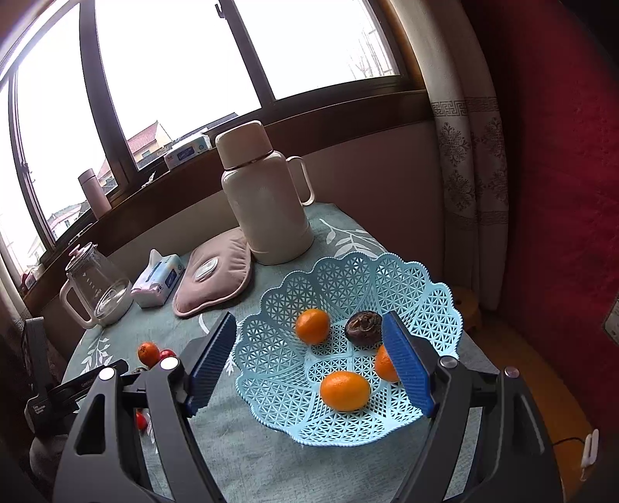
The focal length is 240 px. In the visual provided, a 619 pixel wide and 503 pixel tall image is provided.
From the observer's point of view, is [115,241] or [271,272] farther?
[115,241]

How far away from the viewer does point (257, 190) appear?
1.190 ft

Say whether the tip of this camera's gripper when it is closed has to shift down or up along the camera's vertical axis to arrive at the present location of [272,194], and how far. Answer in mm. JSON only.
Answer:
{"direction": "up", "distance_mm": 132}

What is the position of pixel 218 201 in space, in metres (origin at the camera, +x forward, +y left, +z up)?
(0.610, 0.241, 0.143)

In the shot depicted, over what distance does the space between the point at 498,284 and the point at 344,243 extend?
81.7 cm

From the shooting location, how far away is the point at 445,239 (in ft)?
2.937

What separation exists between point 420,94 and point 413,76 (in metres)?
0.120

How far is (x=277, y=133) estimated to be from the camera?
0.572 metres

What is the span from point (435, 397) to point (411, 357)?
0.070 ft

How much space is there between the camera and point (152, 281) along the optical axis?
42.8cm

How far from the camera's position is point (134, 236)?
0.576 metres

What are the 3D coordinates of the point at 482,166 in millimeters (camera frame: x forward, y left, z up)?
(583, -573, 286)

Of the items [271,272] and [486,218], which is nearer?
[271,272]

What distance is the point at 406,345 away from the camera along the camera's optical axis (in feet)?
0.283

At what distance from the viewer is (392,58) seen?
2.016ft

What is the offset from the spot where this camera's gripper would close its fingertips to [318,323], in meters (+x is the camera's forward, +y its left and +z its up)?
(0.119, -0.011, -0.038)

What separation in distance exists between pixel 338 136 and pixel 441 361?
2.167 feet

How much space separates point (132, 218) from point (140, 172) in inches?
7.48

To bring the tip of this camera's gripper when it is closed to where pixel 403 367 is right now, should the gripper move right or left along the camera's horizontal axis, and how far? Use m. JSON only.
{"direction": "right", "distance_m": 0.039}

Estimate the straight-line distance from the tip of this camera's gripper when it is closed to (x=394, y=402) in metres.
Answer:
0.121

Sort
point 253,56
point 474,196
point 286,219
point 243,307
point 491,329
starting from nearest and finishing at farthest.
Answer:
point 243,307
point 286,219
point 253,56
point 474,196
point 491,329

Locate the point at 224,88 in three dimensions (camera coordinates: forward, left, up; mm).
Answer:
(592, 261, 528)

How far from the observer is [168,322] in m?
0.366

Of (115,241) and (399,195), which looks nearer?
(115,241)

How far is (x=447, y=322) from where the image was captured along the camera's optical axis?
0.586 feet

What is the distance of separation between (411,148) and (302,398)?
776 mm

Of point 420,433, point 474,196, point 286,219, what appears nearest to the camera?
point 420,433
